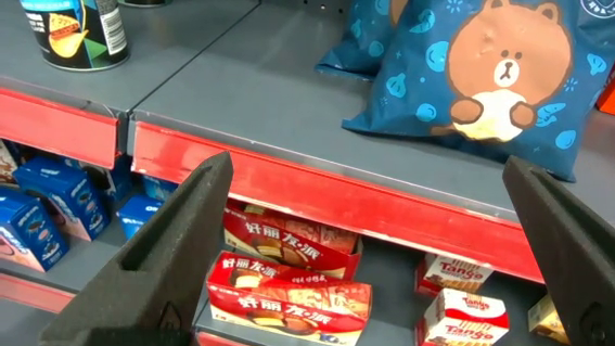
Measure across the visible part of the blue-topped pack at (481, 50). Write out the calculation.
Physical size ≈ 15.2 cm
Edges: (396, 31), (604, 79)
Size in pixels = √((604 - 396)² + (79 - 31)²) = 213 px
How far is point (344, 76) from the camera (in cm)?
34.7
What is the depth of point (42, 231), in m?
0.51
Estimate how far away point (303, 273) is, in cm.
50.3
